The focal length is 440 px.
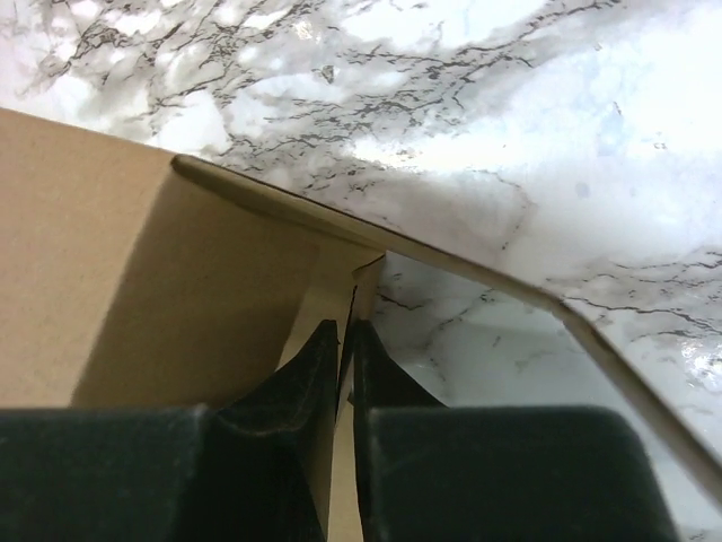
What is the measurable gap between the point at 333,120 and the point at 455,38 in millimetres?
52

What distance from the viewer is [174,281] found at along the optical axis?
8.9cm

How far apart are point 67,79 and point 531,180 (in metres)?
0.246

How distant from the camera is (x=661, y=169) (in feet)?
0.409

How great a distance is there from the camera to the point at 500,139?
0.468 ft

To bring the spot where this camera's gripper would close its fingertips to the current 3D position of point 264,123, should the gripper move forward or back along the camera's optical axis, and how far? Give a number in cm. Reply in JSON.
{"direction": "forward", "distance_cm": 3.4}

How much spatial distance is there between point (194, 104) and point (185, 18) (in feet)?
0.120

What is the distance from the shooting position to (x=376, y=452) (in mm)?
33

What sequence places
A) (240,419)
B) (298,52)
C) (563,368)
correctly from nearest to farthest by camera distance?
1. (240,419)
2. (563,368)
3. (298,52)

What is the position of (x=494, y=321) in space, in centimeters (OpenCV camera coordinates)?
(4.5, 1.7, 15.3)

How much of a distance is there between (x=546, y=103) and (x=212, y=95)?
0.138 meters

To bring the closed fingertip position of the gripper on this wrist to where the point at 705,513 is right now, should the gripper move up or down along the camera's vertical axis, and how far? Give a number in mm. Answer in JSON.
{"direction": "down", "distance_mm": 53}

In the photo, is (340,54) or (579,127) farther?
(340,54)

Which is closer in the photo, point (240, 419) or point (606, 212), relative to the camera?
point (240, 419)

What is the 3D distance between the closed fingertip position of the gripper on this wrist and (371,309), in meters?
0.025

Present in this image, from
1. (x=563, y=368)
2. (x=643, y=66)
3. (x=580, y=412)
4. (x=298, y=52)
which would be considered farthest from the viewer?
(x=298, y=52)

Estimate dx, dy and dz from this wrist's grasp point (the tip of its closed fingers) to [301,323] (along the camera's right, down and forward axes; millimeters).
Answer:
(-18, 0, 24)

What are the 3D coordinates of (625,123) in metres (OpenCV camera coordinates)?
(0.076, -0.043, 0.127)

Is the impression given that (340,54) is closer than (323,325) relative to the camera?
No

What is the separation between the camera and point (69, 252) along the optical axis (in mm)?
81

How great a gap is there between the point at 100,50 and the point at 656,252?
260mm

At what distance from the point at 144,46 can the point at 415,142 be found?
0.477ft

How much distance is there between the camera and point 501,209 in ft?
0.480

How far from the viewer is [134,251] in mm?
78

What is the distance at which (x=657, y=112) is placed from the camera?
123 mm

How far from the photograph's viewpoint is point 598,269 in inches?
5.35

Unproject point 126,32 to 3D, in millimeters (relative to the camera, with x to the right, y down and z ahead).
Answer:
(-114, -116, 211)
